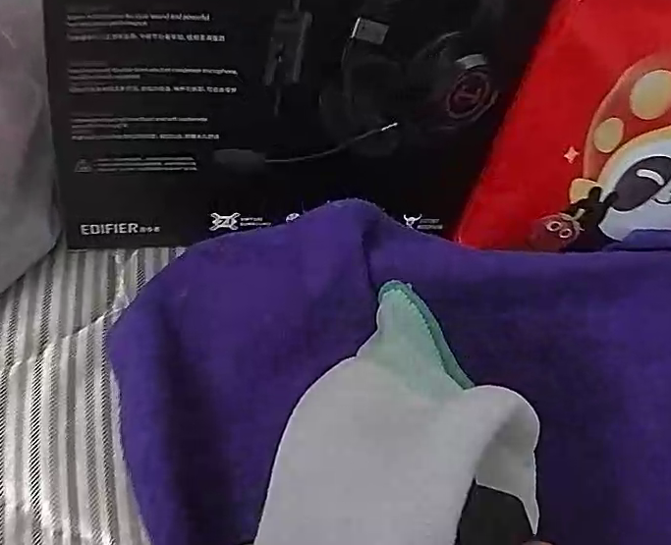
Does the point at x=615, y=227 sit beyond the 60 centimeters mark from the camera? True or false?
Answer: False
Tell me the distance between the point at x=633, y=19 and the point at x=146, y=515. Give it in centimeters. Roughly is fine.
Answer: 28 centimeters
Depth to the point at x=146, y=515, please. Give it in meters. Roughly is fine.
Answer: 0.18 meters
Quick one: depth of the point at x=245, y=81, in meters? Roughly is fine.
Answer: 0.24 meters
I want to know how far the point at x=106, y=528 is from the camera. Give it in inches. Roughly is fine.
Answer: 8 inches
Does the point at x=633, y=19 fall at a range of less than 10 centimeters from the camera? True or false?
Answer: False
